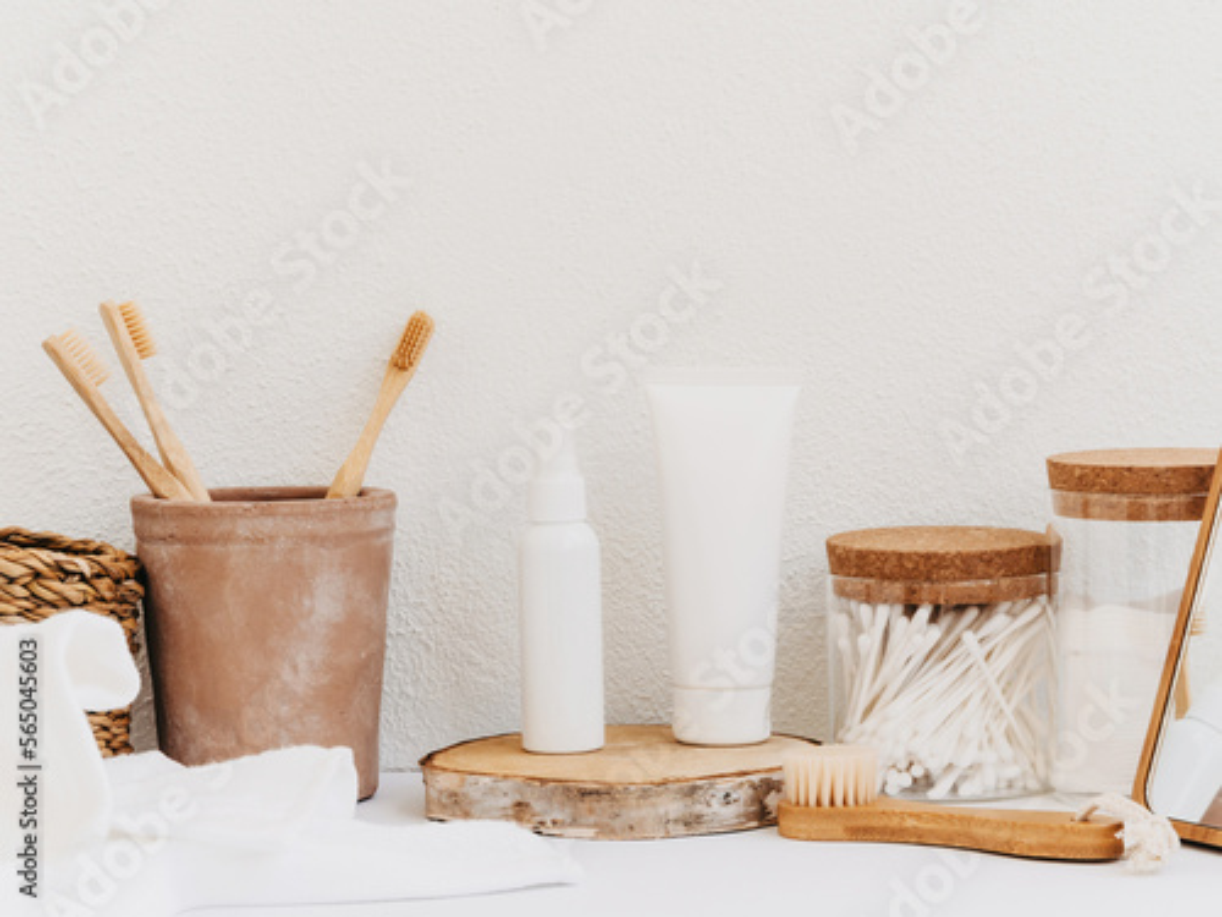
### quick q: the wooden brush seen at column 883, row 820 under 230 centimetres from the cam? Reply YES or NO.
YES

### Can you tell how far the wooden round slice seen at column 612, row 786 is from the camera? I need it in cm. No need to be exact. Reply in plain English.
The wooden round slice seen at column 612, row 786 sits 93 centimetres from the camera.

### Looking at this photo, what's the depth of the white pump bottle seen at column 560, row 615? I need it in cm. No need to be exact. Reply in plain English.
The distance between the lens and the white pump bottle seen at column 560, row 615 is 99 centimetres.

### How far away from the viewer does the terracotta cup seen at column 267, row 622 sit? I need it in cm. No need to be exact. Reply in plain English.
From the viewpoint of this photo, the terracotta cup seen at column 267, row 622 is 98 centimetres away.

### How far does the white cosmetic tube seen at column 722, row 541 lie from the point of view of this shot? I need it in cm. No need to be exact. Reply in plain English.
From the viewpoint of this photo, the white cosmetic tube seen at column 722, row 541 is 100 centimetres away.

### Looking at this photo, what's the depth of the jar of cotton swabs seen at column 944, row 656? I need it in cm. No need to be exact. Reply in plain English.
The estimated depth of the jar of cotton swabs seen at column 944, row 656 from the camera is 97 centimetres.

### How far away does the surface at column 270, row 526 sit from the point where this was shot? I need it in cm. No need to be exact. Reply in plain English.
Relative to the camera, the surface at column 270, row 526 sits at a depth of 97 centimetres.

